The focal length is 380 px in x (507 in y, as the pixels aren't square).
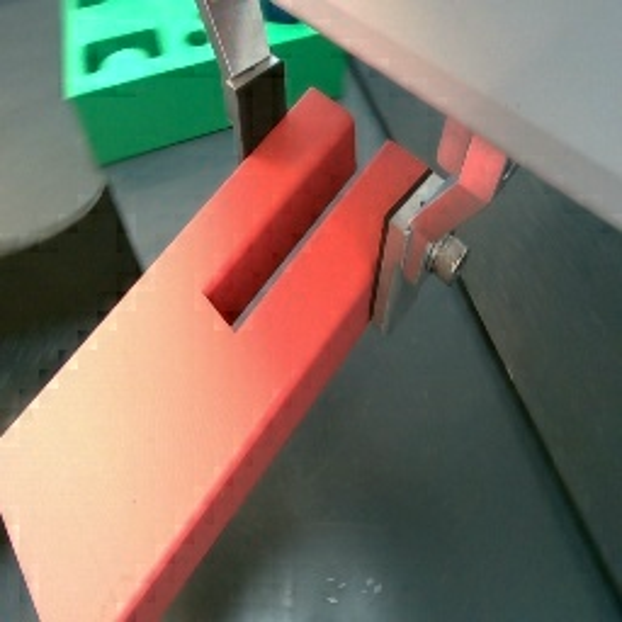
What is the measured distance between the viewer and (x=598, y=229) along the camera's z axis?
0.663 feet

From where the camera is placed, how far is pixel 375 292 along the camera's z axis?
13.2 centimetres

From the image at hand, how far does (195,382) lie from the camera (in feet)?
0.393

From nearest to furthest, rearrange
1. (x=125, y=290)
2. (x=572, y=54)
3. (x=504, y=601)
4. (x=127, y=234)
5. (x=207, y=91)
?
(x=572, y=54) < (x=504, y=601) < (x=127, y=234) < (x=125, y=290) < (x=207, y=91)

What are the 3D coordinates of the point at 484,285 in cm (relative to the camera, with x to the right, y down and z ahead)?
(11.7, -1.2, 24.5)

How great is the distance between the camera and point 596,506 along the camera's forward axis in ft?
0.613

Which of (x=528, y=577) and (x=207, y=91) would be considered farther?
(x=207, y=91)

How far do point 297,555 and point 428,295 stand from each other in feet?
0.499

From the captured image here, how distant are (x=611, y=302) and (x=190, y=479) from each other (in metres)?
0.213

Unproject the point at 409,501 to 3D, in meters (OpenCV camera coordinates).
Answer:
(0.057, 0.077, 0.203)

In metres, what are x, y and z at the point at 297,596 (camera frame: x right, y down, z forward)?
(-0.003, 0.104, 0.183)

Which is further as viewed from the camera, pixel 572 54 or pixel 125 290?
pixel 125 290

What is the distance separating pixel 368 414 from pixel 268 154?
0.425 ft

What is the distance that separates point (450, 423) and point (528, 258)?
0.291 ft

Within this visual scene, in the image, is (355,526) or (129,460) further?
(355,526)

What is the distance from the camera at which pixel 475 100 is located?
6.6 centimetres

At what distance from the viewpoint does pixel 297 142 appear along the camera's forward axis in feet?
0.491

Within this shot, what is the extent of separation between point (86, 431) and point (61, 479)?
12mm

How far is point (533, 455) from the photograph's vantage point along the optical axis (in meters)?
0.213

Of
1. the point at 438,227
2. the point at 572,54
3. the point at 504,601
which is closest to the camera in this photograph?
the point at 572,54

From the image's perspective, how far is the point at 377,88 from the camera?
347mm

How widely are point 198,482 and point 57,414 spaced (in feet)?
0.163

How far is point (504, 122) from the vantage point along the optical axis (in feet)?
0.211
